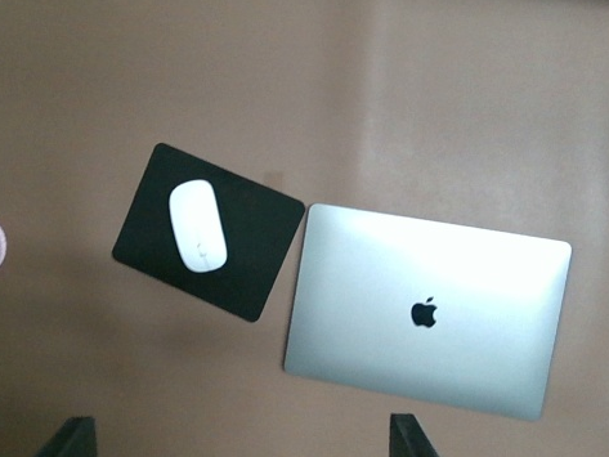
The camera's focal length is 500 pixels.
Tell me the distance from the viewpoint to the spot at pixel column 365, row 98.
60.6 cm

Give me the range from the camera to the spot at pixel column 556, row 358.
59.2 cm

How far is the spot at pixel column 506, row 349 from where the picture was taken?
59.1 cm

